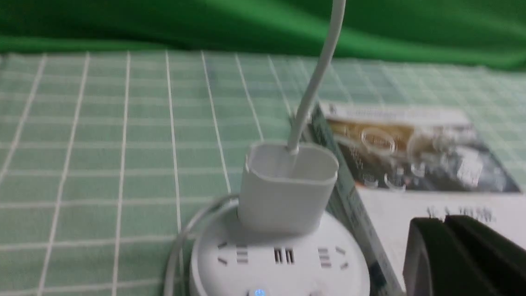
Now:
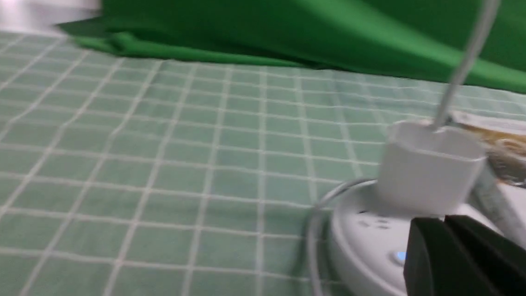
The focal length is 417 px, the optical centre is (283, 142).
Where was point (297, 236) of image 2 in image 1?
[157, 279]
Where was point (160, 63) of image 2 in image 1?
[0, 61]
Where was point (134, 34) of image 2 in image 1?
out of view
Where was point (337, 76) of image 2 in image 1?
[211, 60]
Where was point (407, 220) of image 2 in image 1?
[270, 248]
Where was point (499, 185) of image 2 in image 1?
[357, 189]
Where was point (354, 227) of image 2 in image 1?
[212, 266]
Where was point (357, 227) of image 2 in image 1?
[215, 266]
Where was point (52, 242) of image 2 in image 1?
out of view
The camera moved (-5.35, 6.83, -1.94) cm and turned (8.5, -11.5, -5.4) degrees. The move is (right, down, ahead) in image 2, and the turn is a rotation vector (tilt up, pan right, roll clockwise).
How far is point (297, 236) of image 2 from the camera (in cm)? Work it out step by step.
Same point in image 1: (157, 279)
Lens distortion: small
Without the rotation = (157, 279) rotated by (-8.5, 11.5, 5.4) degrees = (224, 335)
Shift in y = 335 − 236 = 99 px
Pixels from centre = 335 − 142 = 193 px
Depth = (focal length × move down − pixels from centre × move ahead) ÷ shift = (417 × 6.83 − 193 × (-1.94)) ÷ 99 = (2848.11 − (-374.42)) ÷ 99 = 3222.53 ÷ 99 = 32.6 cm
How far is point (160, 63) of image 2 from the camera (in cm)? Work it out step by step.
Same point in image 1: (0, 61)
Lens distortion: small
Without the rotation = (0, 61) rotated by (-8.5, 11.5, 5.4) degrees = (118, 110)
Shift in y = 110 − 63 = 47 px
Pixels from centre = 110 − 142 = -32 px
Depth = (focal length × move down − pixels from centre × move ahead) ÷ shift = (417 × 6.83 − (-32) × (-1.94)) ÷ 47 = (2848.11 − 62.08) ÷ 47 = 2786.03 ÷ 47 = 59.3 cm
